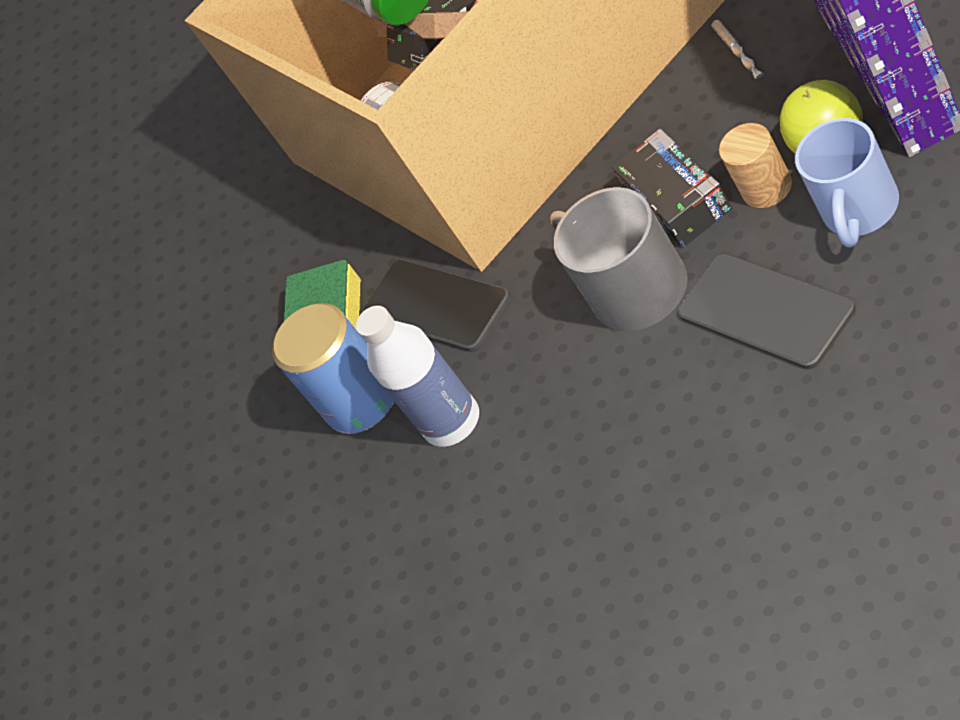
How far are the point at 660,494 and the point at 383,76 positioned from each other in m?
0.646

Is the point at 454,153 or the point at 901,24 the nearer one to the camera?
the point at 901,24

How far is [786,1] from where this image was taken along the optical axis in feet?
6.955

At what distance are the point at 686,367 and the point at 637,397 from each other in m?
0.049

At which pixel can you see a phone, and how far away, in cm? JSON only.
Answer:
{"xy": [440, 303], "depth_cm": 207.5}

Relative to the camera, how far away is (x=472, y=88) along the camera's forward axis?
198.5cm

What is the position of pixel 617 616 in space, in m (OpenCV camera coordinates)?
(0.111, 0.207, 1.807)

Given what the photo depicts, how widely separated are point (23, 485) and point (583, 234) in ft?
2.034

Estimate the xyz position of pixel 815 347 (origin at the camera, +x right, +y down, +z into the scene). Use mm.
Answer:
(280, -10, 1866)

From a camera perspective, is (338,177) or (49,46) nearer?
(338,177)

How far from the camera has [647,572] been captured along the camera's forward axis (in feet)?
5.969

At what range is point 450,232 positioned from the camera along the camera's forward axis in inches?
80.77

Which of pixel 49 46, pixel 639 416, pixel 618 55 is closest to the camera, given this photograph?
pixel 639 416

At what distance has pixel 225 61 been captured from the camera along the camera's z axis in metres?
2.141

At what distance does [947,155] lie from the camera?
6.342 feet

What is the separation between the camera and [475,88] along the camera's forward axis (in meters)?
1.987

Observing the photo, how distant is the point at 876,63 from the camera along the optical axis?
73.19 inches

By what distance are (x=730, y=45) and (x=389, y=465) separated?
0.514m
